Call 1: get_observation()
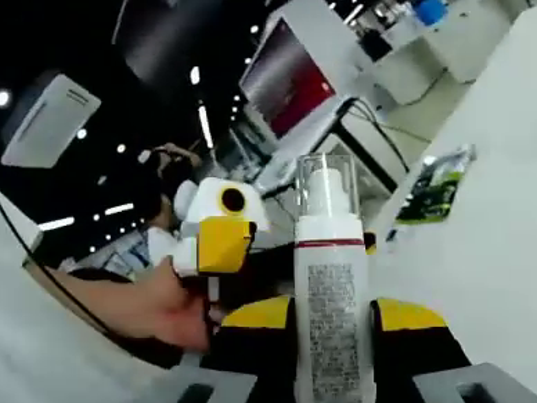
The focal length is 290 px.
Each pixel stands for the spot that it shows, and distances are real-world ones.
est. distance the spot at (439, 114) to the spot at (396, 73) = 1.06 m
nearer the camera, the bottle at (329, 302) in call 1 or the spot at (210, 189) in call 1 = the bottle at (329, 302) in call 1
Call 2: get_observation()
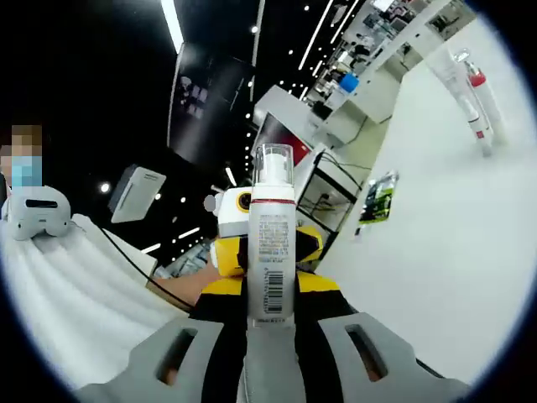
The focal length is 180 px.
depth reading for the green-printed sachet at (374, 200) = 0.42 m
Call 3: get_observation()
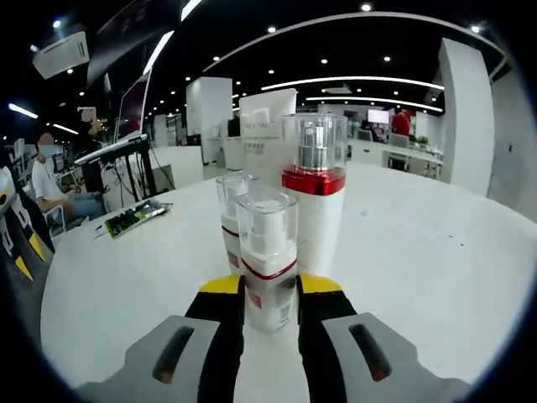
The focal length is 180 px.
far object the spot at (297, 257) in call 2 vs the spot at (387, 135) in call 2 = the spot at (387, 135) in call 2
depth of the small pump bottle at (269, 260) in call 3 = 0.09 m
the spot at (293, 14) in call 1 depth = 3.93 m
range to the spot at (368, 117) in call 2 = 3.13 m
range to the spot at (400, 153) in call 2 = 0.41 m
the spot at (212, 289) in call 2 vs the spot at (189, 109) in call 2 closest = the spot at (212, 289) in call 2
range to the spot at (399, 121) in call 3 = 2.70 m
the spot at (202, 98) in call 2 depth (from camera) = 0.59 m
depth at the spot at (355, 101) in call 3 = 4.60 m
